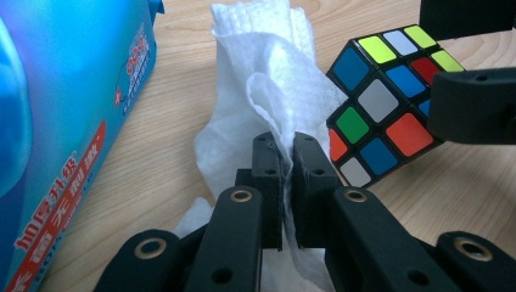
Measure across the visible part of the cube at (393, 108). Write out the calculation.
Real size ~ 5.5 cm
Opposite edges: (353, 40), (421, 155)
Apparent size = sqrt((421 - 353)**2 + (155 - 40)**2) = 134 px
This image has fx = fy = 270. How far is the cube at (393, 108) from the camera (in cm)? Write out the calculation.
Depth = focal length * real size / apparent size = 270 * 5.5 / 134 = 11.1 cm
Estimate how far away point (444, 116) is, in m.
0.08
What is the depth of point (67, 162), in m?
0.07
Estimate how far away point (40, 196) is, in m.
0.07
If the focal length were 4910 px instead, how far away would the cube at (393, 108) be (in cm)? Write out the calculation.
Depth = focal length * real size / apparent size = 4910 * 5.5 / 134 = 201.5 cm
